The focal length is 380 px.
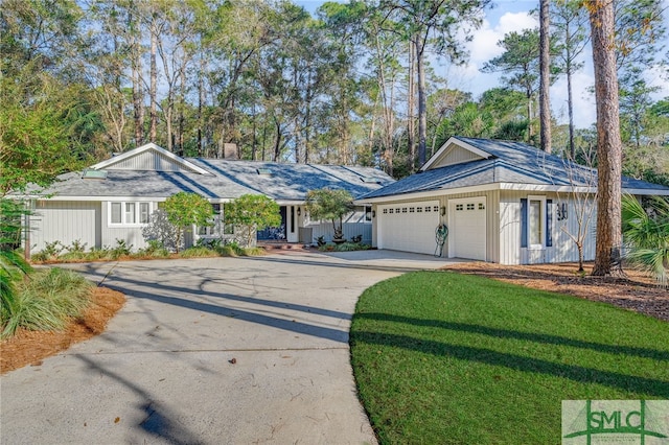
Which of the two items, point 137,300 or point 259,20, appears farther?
point 259,20

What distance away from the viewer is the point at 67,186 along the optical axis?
15.2 meters

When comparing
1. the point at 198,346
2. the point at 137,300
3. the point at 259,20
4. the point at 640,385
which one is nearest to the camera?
the point at 640,385

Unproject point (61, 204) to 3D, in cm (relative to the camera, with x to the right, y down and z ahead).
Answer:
(-1049, -70, 1471)

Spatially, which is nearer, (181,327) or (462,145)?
(181,327)

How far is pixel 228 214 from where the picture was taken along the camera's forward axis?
15.8 m

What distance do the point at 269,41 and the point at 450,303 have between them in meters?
24.6

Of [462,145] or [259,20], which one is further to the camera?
[259,20]

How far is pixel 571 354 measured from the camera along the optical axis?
3951 mm

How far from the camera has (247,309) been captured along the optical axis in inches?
248

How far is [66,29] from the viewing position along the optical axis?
21.8 m

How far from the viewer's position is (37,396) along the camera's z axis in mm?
3281

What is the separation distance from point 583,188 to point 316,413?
11160mm

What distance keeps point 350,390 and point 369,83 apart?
1183 inches

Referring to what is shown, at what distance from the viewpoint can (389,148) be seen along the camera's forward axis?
28.3 m

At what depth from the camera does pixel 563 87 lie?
2936 centimetres

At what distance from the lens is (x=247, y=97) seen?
2812 centimetres

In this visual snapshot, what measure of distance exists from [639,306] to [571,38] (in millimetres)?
27710

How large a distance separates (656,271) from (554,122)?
103ft

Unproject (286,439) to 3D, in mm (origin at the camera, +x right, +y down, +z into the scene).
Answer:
(-334, 1521, 2688)

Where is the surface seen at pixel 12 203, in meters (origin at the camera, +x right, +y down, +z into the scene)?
(-4.54, -0.27, 5.40)

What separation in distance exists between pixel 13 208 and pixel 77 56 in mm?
22584

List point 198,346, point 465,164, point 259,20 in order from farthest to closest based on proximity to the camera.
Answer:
point 259,20 > point 465,164 > point 198,346
